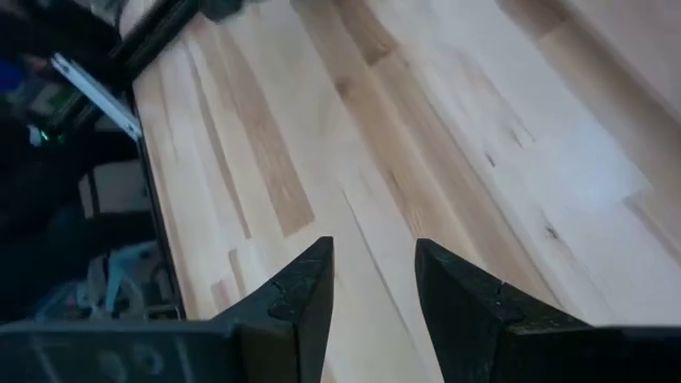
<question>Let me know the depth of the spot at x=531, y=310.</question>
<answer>6.1 cm</answer>
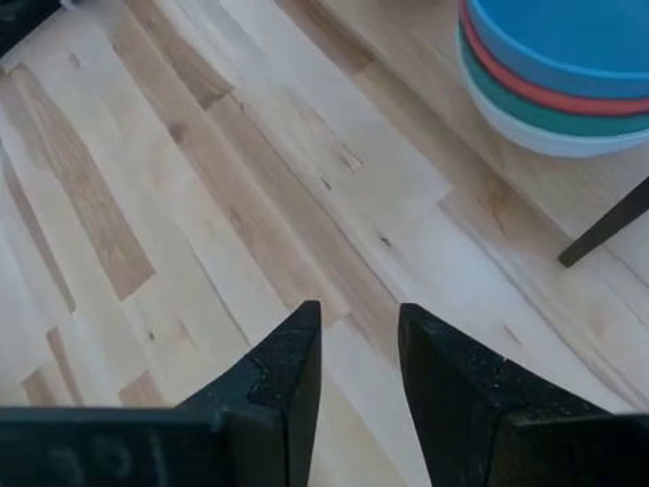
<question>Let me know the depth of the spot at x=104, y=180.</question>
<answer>47.3 cm</answer>
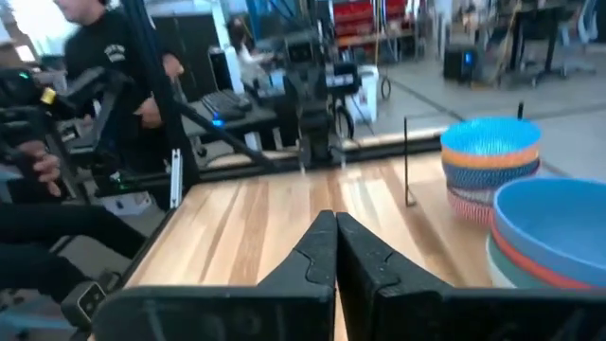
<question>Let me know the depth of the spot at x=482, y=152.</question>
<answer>39.7 cm</answer>
